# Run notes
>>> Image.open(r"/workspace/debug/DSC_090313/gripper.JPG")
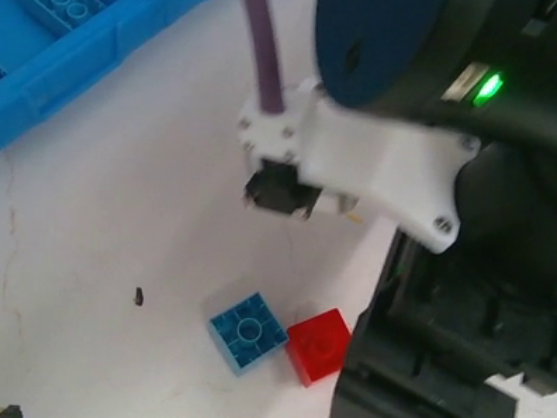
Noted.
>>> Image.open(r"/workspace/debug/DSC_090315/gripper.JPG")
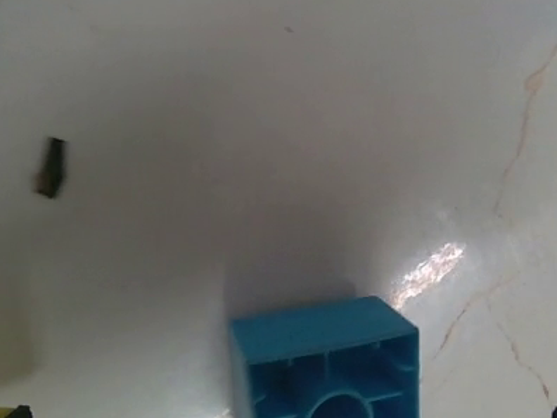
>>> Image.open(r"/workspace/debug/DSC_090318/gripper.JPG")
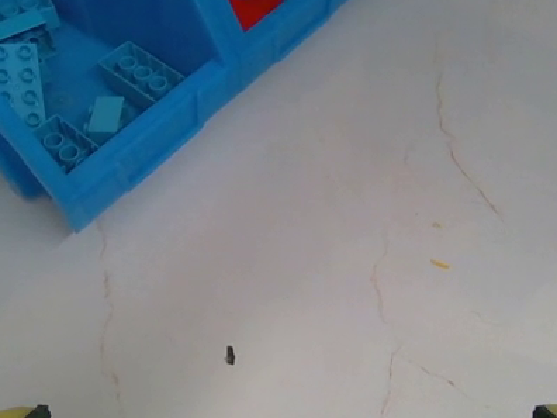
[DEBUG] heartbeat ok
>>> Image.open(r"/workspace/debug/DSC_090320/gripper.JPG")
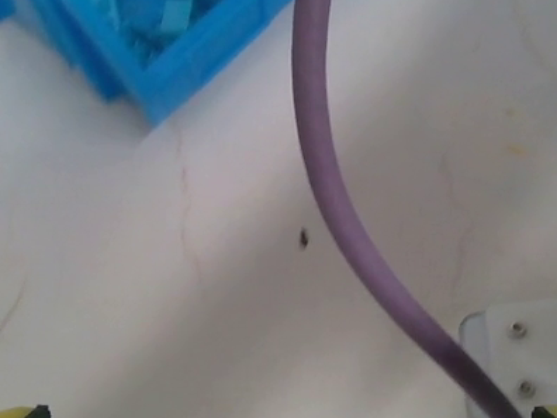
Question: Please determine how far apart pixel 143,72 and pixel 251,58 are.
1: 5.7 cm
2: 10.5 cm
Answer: 2

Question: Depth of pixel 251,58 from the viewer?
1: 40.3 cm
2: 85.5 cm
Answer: 1

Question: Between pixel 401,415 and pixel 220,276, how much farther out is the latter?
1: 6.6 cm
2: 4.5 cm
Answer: 2

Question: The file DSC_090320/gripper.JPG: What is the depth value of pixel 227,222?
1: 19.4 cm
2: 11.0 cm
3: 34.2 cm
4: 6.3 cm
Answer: 3

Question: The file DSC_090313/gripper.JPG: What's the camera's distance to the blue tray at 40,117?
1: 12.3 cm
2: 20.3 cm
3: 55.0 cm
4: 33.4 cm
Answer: 4

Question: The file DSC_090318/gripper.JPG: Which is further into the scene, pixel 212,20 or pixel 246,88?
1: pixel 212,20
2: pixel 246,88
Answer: 2

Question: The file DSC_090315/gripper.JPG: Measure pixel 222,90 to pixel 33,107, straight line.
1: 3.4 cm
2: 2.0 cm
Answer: 1

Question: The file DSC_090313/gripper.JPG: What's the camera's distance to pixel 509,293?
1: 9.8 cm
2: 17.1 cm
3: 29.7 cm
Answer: 2

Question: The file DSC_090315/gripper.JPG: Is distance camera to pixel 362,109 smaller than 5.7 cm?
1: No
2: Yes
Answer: 1

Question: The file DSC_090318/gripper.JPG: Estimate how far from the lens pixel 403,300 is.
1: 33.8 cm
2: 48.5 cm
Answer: 1

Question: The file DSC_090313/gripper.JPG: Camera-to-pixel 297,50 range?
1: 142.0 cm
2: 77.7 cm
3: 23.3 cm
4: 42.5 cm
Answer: 4

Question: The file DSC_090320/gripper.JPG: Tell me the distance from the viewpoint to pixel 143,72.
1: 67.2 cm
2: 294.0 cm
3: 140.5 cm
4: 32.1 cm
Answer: 4

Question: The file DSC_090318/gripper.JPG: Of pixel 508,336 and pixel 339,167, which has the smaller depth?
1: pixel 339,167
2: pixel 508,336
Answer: 2

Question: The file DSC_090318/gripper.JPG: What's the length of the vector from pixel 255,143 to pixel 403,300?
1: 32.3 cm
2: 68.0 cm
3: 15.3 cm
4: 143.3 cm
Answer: 3

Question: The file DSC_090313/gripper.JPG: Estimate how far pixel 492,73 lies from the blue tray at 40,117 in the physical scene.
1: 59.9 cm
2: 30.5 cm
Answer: 2

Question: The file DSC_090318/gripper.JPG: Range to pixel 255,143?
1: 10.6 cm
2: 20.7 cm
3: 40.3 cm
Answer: 3

